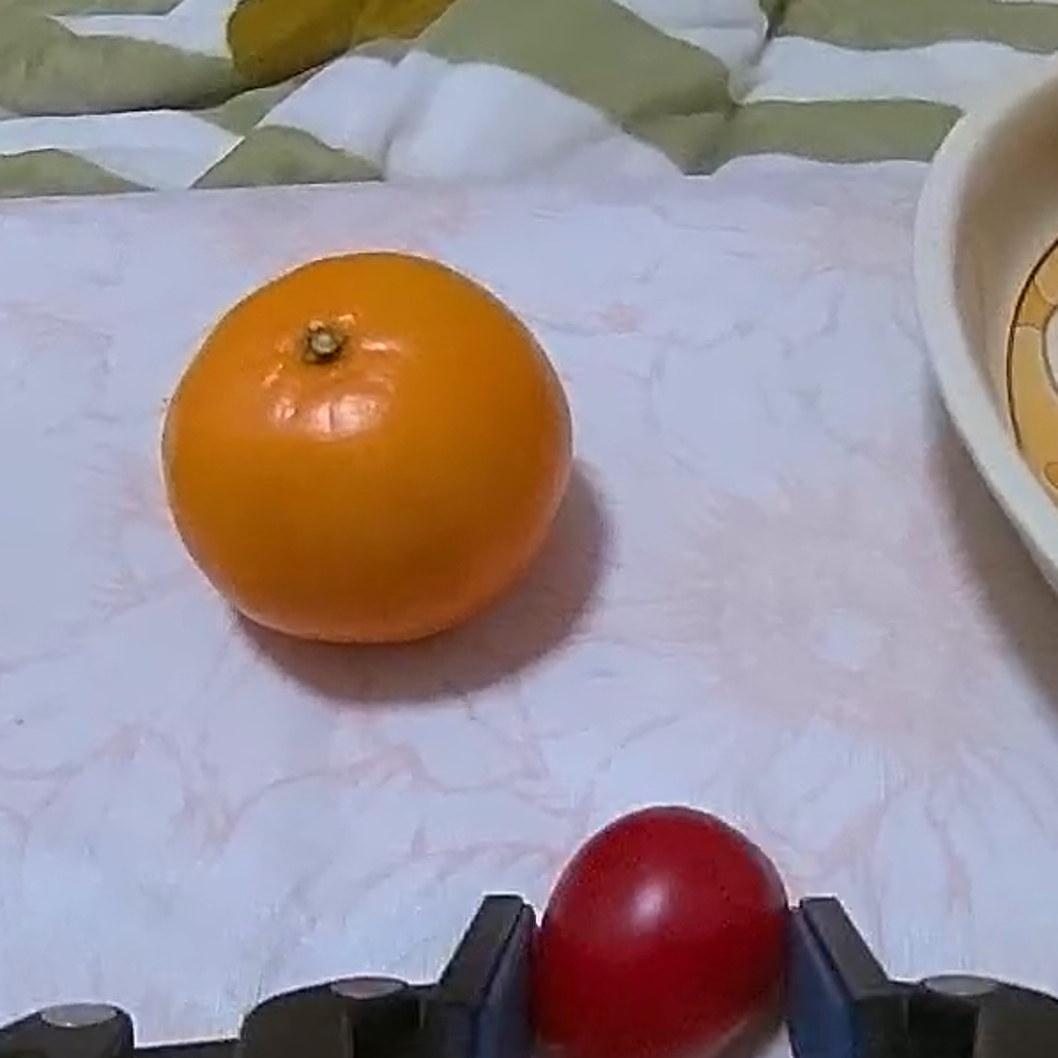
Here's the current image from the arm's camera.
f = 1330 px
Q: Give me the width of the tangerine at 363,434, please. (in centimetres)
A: Approximately 6 cm.
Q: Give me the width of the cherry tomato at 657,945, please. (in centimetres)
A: Approximately 3 cm.
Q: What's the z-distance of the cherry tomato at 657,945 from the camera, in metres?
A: It's 0.13 m away.
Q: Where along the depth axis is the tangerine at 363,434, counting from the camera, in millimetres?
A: 167 mm from the camera.
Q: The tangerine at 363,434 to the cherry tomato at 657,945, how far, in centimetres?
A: Around 8 cm.
